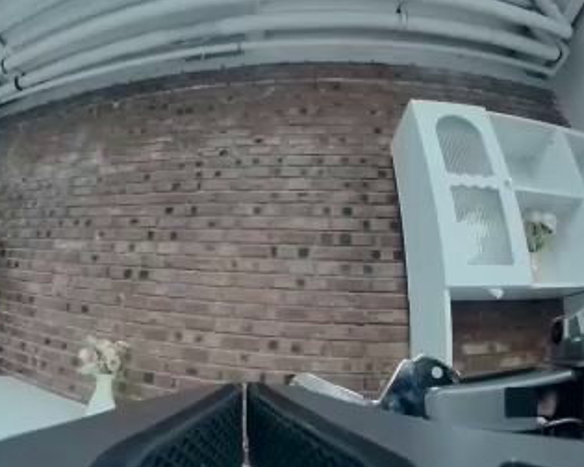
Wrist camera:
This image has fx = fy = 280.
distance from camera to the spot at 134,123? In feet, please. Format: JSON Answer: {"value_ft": 4.6}
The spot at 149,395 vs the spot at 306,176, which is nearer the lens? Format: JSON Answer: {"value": "spot at 149,395"}
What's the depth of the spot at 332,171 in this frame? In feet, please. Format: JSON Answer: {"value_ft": 4.1}
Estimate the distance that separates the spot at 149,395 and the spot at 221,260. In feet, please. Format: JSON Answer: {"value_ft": 2.1}
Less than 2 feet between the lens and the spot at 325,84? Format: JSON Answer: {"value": false}
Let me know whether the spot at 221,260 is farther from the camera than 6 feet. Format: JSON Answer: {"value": false}
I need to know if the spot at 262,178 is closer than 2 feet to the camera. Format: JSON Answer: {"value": false}
